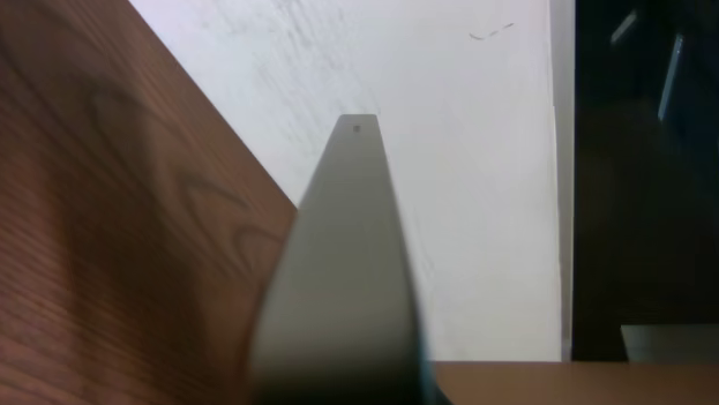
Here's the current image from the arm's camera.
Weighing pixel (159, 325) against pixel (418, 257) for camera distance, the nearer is pixel (159, 325).
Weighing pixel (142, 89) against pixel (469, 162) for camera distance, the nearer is pixel (142, 89).
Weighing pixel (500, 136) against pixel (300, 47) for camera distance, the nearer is pixel (300, 47).
